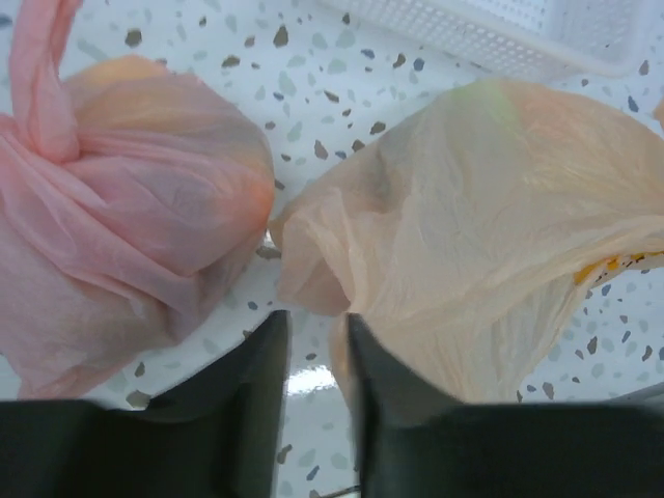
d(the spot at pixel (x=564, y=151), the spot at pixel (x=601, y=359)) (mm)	256
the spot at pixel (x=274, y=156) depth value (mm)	397
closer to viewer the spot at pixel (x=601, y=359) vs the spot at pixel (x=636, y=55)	spot at pixel (x=636, y=55)
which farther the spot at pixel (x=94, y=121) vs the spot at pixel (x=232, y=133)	spot at pixel (x=232, y=133)
